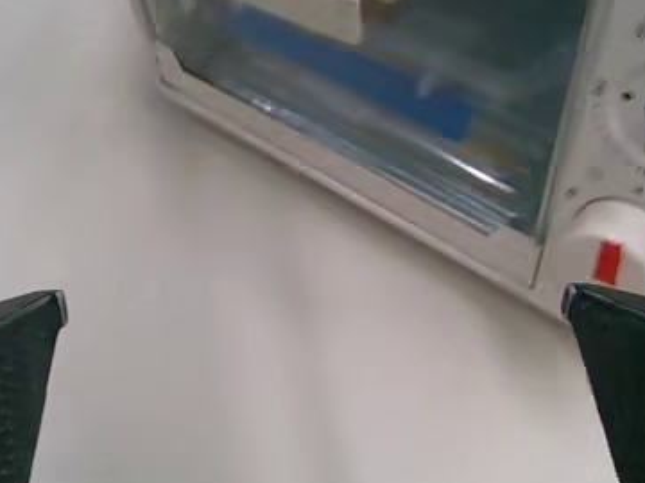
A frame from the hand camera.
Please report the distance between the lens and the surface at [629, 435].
3.4in.
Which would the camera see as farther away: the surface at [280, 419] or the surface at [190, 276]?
The surface at [190, 276].
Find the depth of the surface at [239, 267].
13.7in.
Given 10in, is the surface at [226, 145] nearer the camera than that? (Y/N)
N.
